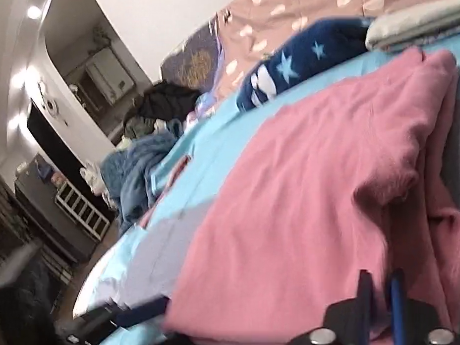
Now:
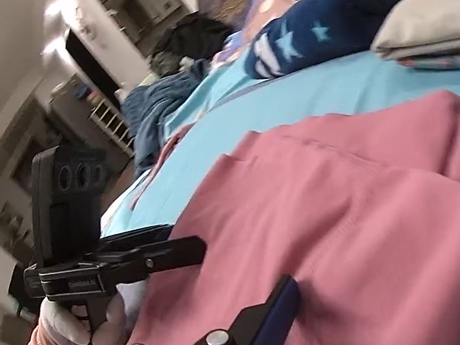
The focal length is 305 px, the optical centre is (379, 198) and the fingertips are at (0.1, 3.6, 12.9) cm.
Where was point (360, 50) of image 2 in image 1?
[344, 60]
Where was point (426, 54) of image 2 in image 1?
[397, 42]
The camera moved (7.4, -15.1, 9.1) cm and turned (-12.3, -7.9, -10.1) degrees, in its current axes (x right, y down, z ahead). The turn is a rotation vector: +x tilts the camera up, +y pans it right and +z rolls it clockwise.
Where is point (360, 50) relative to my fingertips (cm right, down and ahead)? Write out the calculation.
Same point in image 1: (344, 60)
Lens distortion: too large to triangulate
Depth by eye ≈ 29.1 cm
Right of the camera ≈ -1.9 cm
Down from the camera ≈ -15.5 cm
From the fingertips = (right, down, depth) - fingertips = (-1.9, -15.5, 29.1) - (0.1, 3.6, 12.9) = (-2.0, -19.1, 16.2) cm
Is that point where the fingertips would close? no
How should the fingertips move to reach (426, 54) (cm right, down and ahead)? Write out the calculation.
Same point in image 1: (397, 42)
Lens distortion: too large to triangulate
Depth by eye ≈ 19.9 cm
Right of the camera ≈ 3.4 cm
Down from the camera ≈ -10.3 cm
From the fingertips = (right, down, depth) - fingertips = (3.4, -10.3, 19.9) - (0.1, 3.6, 12.9) = (3.3, -13.9, 7.0) cm
Is that point where the fingertips would close? no
